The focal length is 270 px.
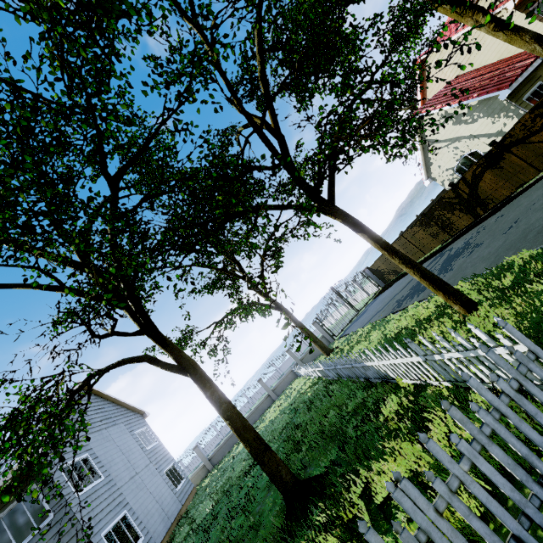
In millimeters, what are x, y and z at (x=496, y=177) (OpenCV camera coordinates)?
(10708, -4457, 12906)

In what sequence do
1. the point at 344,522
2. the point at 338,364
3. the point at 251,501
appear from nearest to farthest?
the point at 344,522 < the point at 251,501 < the point at 338,364

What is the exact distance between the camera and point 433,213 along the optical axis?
16766 millimetres

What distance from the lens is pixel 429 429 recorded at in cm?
426

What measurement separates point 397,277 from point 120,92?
2222cm

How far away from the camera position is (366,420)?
597 centimetres

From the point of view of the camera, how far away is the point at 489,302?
592 cm

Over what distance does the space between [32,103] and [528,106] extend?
1965 cm

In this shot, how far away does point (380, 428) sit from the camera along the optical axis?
5.57 meters

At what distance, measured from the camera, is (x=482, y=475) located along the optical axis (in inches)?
118

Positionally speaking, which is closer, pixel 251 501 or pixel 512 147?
pixel 251 501

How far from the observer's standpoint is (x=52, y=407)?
4719mm

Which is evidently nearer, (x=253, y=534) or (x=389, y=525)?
(x=389, y=525)

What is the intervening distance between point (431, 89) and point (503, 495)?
24987 mm

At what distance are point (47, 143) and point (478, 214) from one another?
18346 mm

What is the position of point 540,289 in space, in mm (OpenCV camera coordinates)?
(4752, 323, 4805)

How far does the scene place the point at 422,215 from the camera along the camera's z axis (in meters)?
17.4

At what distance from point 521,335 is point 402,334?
21.1 ft

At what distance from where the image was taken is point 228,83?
6051 mm

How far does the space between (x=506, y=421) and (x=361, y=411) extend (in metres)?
3.99

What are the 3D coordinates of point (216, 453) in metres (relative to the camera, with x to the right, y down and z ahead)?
(-4.13, 13.72, 20.47)

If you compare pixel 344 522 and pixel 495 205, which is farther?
pixel 495 205

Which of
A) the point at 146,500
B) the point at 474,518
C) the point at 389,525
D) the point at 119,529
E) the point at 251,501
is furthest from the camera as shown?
the point at 146,500
